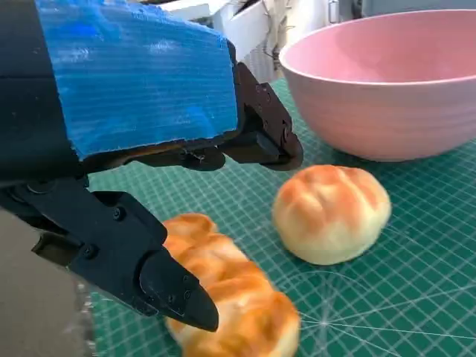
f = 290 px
Prompt: If the loaf is going to bump into the bun by moving sideways, it has to move which way in the picture, right or left?
Response: right

Prompt: Which vertical rule-of-thirds line is the bun nearer to: left or right?
Response: right

Prompt: Suppose a camera move to centre the bowl at <386, 89> is too large. Which side of centre will the bowl at <386, 89> end up on, left or right?
Response: left

